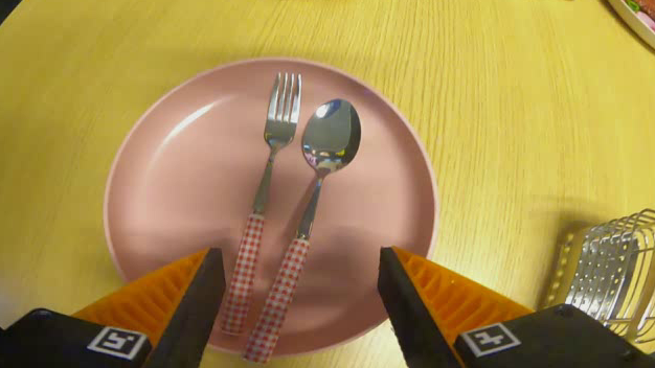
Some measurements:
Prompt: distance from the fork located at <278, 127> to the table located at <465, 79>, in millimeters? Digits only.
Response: 150

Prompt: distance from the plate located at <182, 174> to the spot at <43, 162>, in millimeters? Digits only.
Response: 149

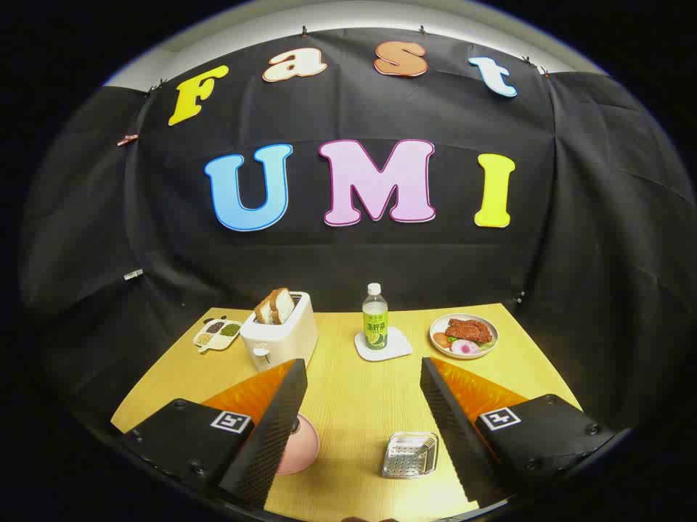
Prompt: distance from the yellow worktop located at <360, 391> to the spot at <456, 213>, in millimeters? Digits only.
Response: 633

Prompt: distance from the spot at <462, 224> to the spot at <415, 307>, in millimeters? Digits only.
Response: 373

